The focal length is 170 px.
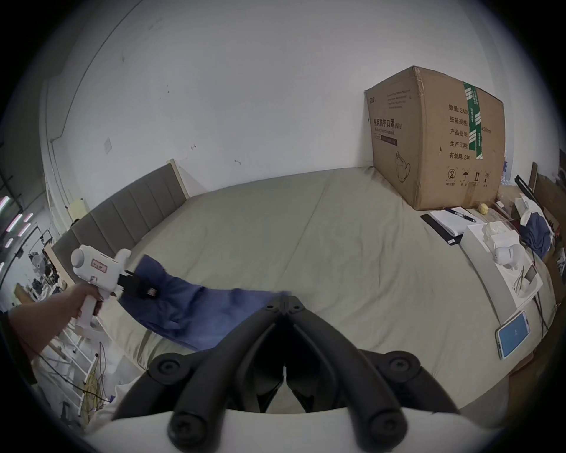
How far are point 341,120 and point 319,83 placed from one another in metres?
0.272

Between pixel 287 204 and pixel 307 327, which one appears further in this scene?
pixel 287 204

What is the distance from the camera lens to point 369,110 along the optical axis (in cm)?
76.7

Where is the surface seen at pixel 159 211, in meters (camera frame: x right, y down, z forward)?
(-0.910, -0.112, 1.025)

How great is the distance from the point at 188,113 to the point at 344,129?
3.666 ft

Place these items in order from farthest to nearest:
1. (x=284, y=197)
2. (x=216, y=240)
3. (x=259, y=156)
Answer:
(x=259, y=156)
(x=284, y=197)
(x=216, y=240)

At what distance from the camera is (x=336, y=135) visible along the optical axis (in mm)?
917

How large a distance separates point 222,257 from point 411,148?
0.749 metres

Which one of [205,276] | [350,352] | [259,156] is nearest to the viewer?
[350,352]

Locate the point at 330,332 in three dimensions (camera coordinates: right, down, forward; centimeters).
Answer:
(2.2, 4.9, 6.6)

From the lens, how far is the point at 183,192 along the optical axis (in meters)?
1.293

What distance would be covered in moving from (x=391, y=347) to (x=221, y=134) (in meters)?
1.343

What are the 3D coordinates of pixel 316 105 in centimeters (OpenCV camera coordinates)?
(20.7, -73.5, 82.9)

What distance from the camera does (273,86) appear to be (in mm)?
795

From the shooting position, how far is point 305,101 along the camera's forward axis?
0.826 meters

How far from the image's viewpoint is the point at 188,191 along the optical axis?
1.338 metres

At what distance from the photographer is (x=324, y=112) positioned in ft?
2.782

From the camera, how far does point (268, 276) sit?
1.314ft

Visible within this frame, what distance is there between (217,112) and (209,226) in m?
0.829

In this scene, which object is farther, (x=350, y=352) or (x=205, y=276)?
(x=205, y=276)

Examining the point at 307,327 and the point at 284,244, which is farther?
the point at 284,244

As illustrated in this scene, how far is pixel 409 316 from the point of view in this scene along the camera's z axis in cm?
22.5

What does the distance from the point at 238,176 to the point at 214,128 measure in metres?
0.405
